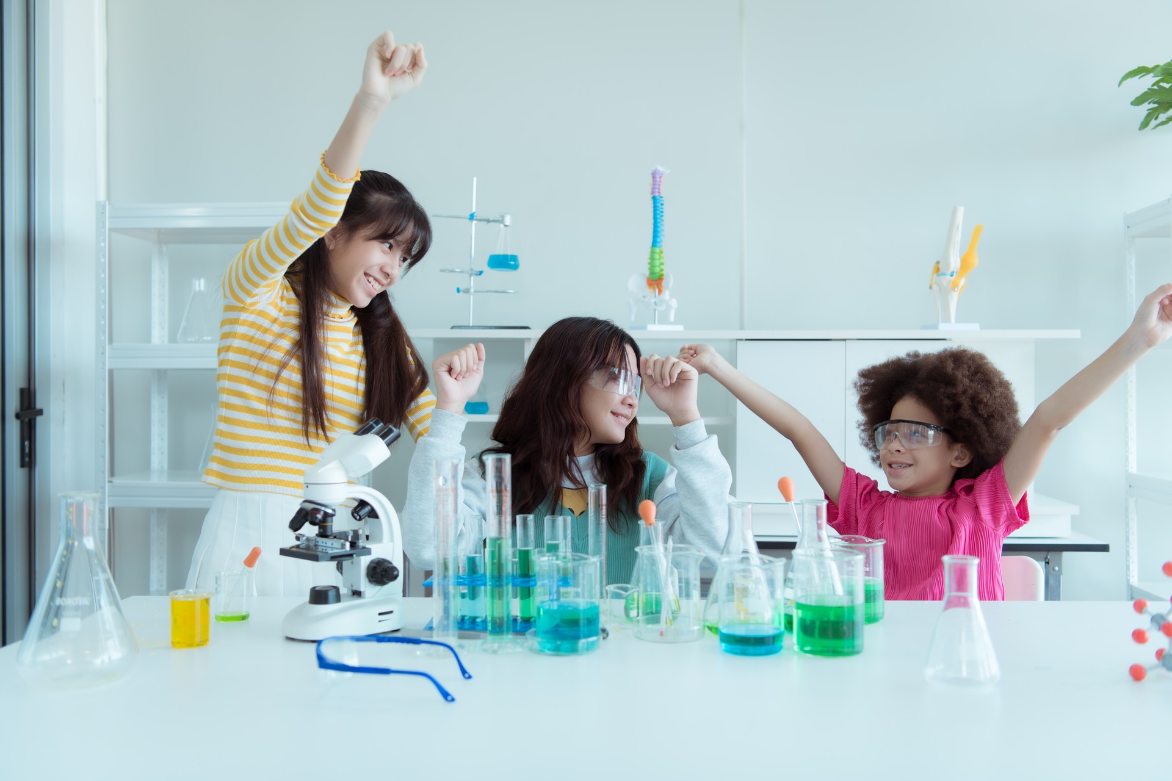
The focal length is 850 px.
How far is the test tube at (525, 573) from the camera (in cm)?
122.2
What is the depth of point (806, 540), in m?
1.232
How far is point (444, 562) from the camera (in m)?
1.195
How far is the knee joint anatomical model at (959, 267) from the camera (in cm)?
270.3
